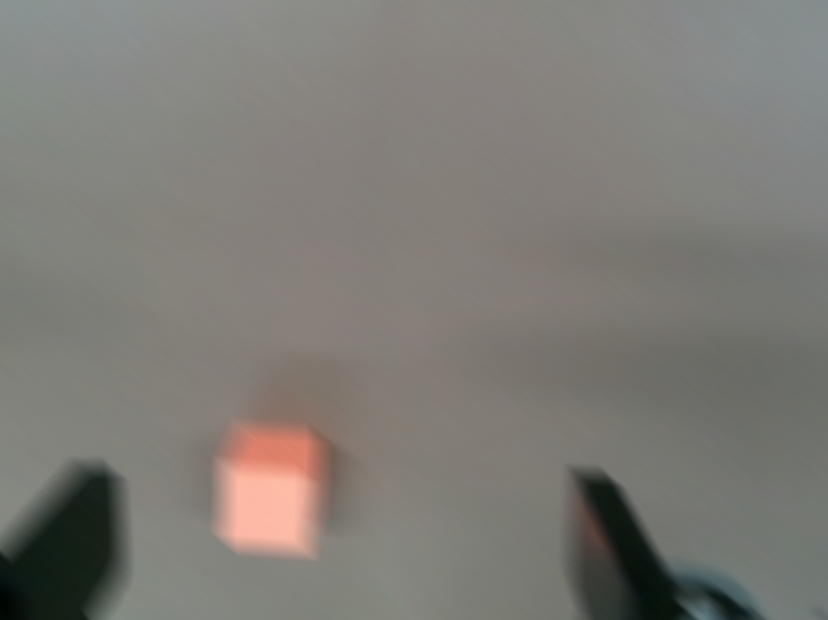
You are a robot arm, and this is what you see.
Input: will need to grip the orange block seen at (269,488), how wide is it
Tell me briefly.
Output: About 0.066 m across.
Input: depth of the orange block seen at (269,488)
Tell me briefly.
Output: Close to 0.544 m.
